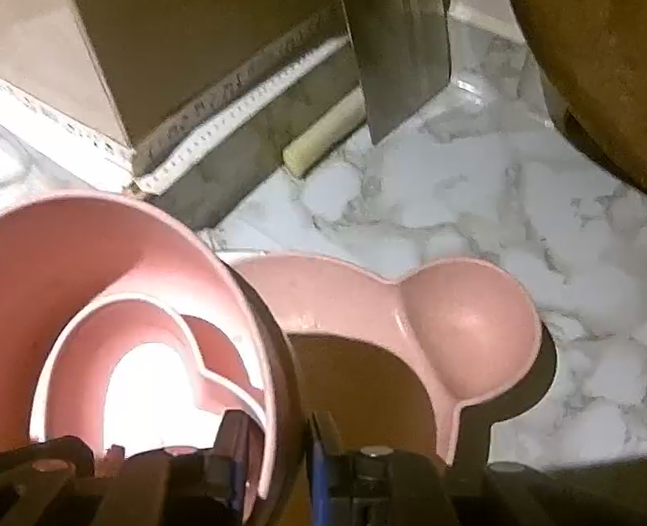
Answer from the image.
**Question:** please estimate depth for the surface at <10, 155>
In inches, please. Digits only.
**Answer:** 17.1

**Question:** Give the depth of the surface at <216, 122> relative to the camera. In inches, please. Digits only.
**Answer:** 13.5

**Question:** What is the depth value of the surface at <33, 21>? In inches, please. Digits only.
**Answer:** 10.7

**Question:** What's the distance between the surface at <216, 122> and the surface at <299, 130>? In inches, please. Digits only.
**Answer:** 2.7

**Question:** Who's farther from the camera here, the surface at <213, 357> or the surface at <268, 60>?
**Answer:** surface at <268, 60>

